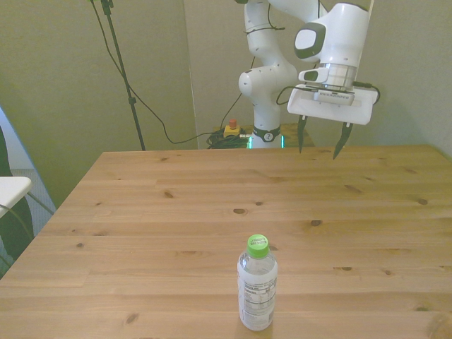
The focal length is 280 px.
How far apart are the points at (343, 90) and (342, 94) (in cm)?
1.0
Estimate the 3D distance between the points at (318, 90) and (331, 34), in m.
0.12
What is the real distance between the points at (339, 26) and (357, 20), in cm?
3.7
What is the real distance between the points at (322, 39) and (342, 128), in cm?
21.4
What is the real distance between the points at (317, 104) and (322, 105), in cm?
1.2
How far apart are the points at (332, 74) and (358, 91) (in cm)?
7.7
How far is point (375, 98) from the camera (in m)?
0.65
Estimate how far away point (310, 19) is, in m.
0.81
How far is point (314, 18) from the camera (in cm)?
80.5
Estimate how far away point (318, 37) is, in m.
0.64
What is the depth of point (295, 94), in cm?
67.6
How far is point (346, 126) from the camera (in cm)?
67.1
